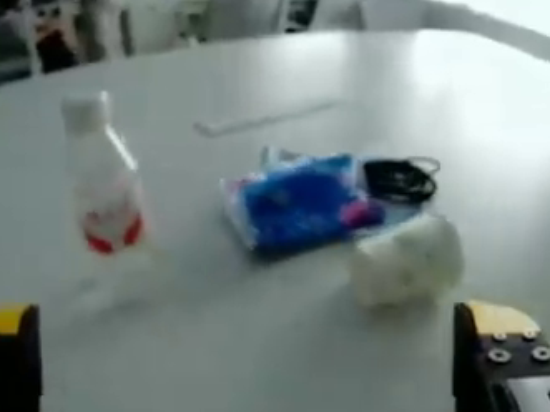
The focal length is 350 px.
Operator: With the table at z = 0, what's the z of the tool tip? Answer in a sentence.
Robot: The tool tip's height over the table is 14.1 centimetres.
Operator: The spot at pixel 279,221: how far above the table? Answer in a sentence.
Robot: The spot at pixel 279,221 is 2.8 centimetres above the table.
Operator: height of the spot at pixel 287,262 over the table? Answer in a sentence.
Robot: Relative to the table, the height of the spot at pixel 287,262 is 0.0 centimetres.
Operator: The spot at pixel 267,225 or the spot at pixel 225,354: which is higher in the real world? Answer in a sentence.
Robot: The one that's higher is the spot at pixel 267,225.
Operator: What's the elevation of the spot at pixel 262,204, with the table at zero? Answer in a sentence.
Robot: Measured up from the table, the spot at pixel 262,204 is at 3.9 centimetres.
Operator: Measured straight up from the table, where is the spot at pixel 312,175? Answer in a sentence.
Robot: Measured up from the table, the spot at pixel 312,175 is at 5.0 centimetres.
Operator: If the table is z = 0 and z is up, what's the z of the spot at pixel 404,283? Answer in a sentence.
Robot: The spot at pixel 404,283 is 4.0 centimetres above the table.
